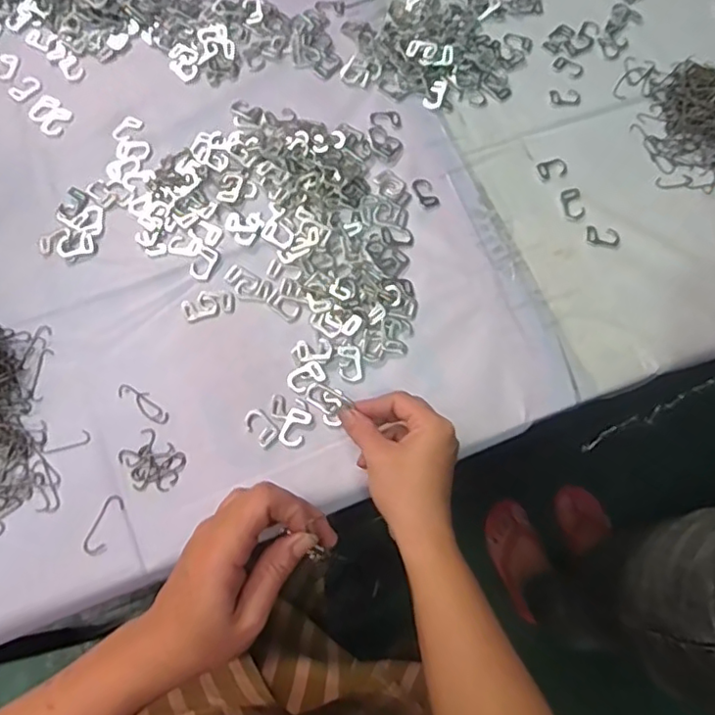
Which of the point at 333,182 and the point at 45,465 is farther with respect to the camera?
the point at 333,182

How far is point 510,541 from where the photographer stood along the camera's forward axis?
1.201 m

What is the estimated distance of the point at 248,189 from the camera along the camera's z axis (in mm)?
560

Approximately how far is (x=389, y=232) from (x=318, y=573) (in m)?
0.398

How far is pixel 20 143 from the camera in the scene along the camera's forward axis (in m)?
0.576

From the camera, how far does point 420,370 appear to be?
0.505 m

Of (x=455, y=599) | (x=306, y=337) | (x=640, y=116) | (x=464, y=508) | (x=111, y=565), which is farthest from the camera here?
(x=464, y=508)

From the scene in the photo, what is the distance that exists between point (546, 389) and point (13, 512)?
43.6 cm

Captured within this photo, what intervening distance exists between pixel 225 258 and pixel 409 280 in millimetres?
167

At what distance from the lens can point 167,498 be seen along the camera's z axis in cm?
46.7

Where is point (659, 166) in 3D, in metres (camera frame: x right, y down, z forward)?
(0.293, -0.185, 0.578)

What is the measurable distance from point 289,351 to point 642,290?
317mm

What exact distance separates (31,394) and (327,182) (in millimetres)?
315

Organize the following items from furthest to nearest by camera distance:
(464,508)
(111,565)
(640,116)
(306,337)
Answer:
(464,508) → (640,116) → (306,337) → (111,565)

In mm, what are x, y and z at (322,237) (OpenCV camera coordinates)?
(-31, -108, 539)

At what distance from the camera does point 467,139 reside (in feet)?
1.919

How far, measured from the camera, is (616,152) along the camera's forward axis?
22.88 inches

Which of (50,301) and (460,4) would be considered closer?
(50,301)

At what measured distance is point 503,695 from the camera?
0.357m

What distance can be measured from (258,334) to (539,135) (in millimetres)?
339

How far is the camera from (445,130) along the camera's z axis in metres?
0.589

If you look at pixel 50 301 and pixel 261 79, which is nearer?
pixel 50 301

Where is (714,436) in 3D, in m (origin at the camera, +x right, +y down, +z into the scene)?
(0.639, 0.141, 1.068)
